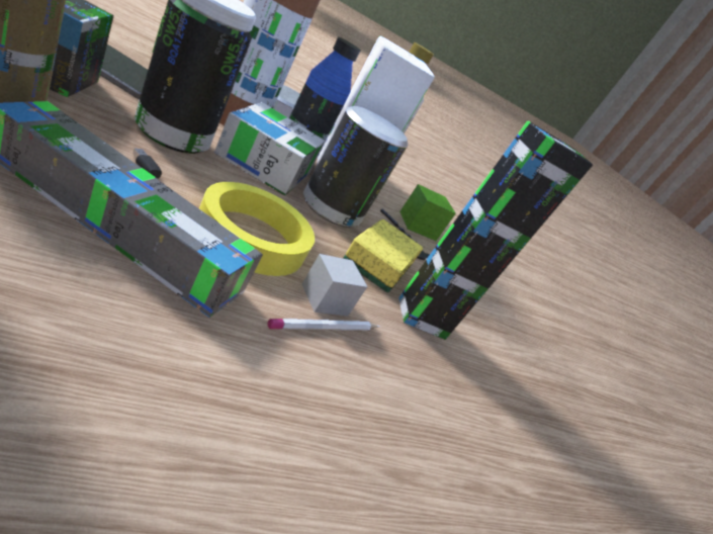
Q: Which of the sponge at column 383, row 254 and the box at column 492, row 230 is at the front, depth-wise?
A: the box
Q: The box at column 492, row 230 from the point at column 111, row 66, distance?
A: 45.4 cm
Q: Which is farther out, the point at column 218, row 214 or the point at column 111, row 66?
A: the point at column 111, row 66
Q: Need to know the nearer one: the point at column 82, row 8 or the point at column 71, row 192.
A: the point at column 71, row 192
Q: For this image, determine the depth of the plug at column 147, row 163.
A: 41.6 cm
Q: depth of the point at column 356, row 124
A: 48.1 cm
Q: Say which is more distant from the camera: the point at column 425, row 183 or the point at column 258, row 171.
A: the point at column 425, row 183
